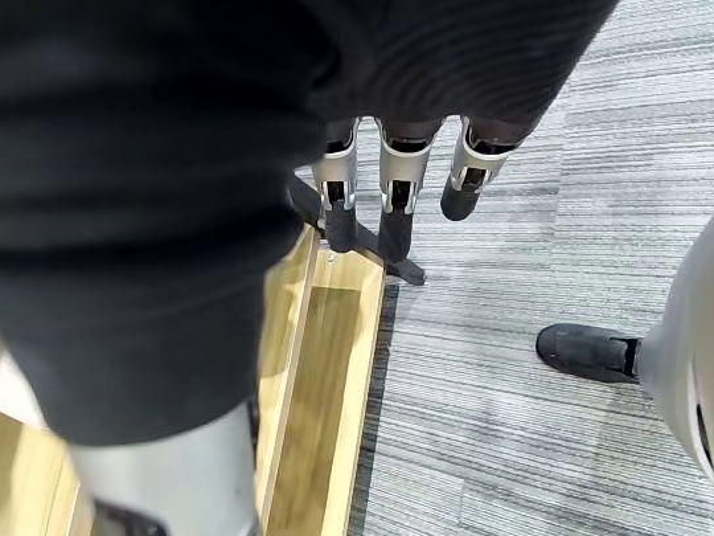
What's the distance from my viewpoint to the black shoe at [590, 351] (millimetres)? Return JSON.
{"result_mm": 472}
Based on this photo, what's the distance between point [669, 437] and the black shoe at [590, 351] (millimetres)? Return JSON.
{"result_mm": 125}
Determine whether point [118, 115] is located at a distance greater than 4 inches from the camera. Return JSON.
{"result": false}
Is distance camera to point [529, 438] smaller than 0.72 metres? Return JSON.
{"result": true}
